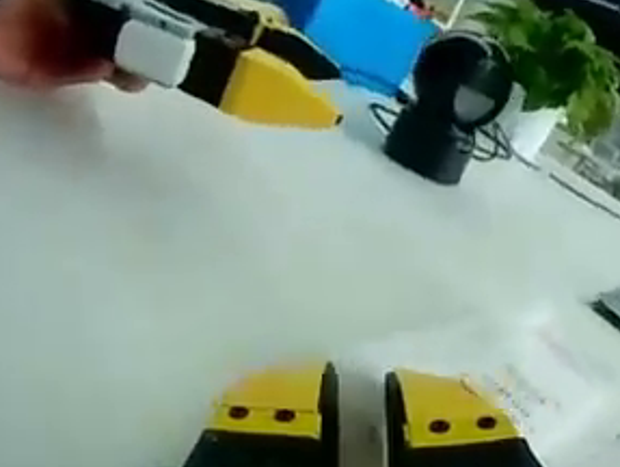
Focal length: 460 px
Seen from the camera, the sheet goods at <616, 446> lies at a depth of 142mm.
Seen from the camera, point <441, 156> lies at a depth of 384mm.
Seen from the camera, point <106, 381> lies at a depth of 107mm.
